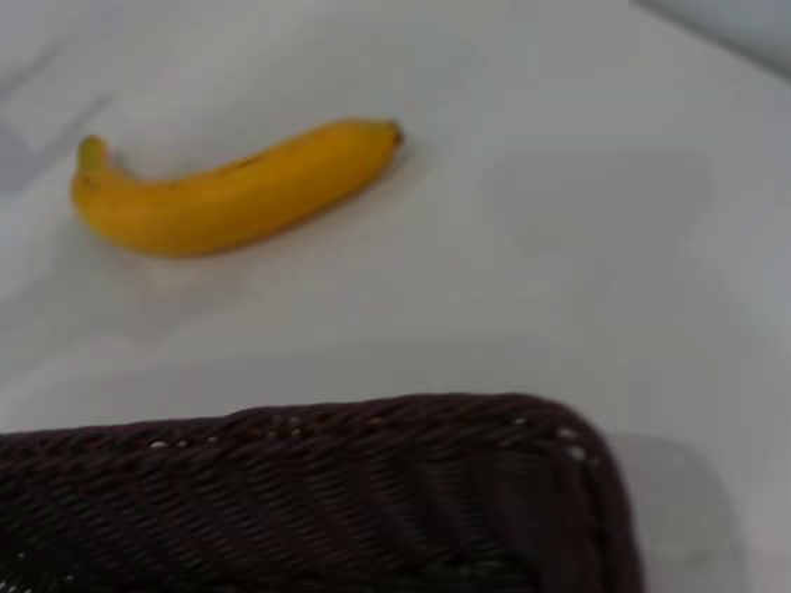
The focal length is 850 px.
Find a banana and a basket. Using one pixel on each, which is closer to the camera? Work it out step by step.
Banana: at (229, 206), depth ≈ 44.7 cm
Basket: at (425, 533), depth ≈ 34.6 cm
Compare the depths: 34.6 < 44.7
Answer: basket
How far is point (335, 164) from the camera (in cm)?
45.3
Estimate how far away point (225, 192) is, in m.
0.446
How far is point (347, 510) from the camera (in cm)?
33.5
